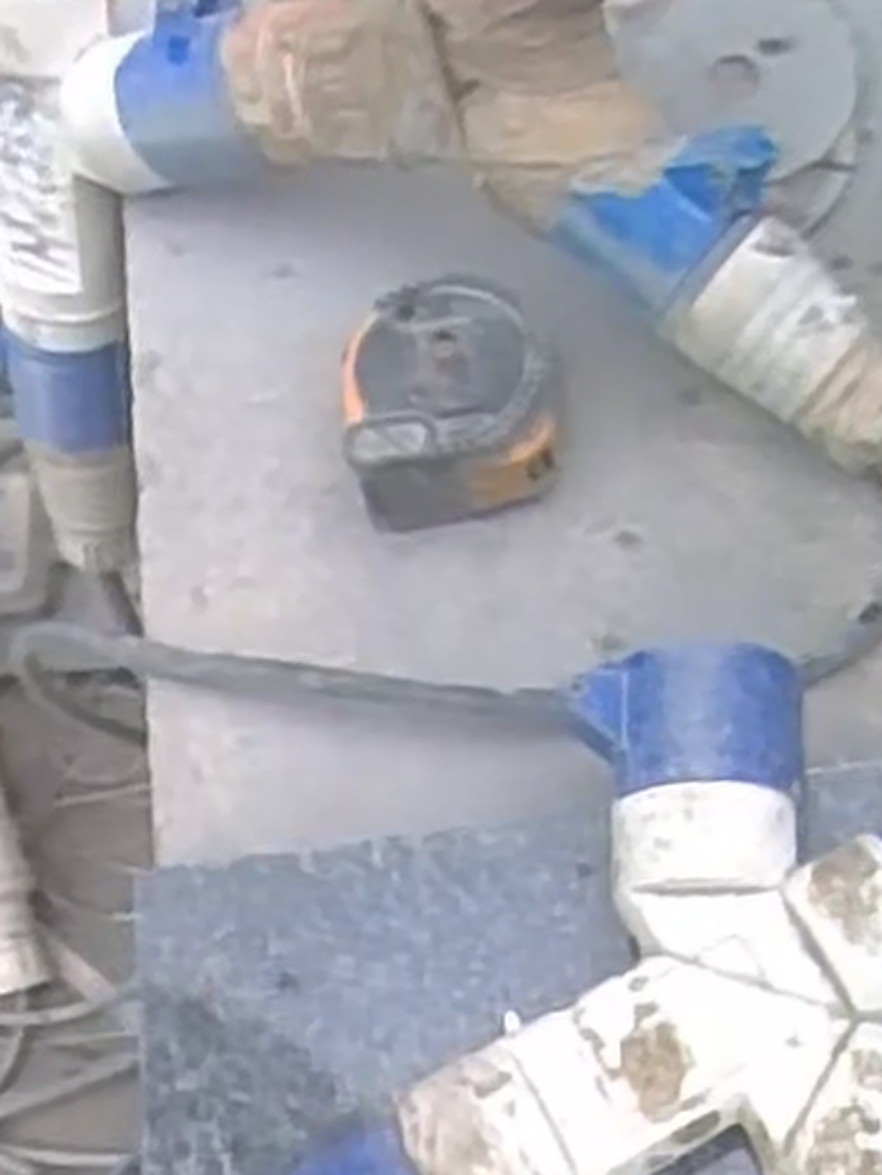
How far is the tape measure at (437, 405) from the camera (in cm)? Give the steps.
Edge pixels: (451, 277), (451, 525)
Actual size: about 8.0 cm
Size in the image = 525 - 277 = 248 px
Focal length: about 1760 px
Distance from the camera = focal length * actual size / size in the image = 1760 * 8.0 / 248 = 56.8 cm
